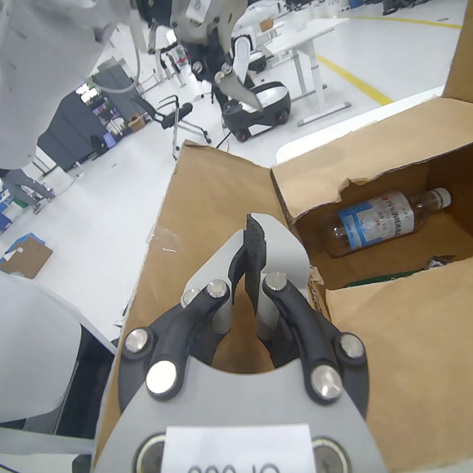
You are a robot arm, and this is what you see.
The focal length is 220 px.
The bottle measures 6 cm across.
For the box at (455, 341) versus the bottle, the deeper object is the bottle.
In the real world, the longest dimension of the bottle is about 18 cm.
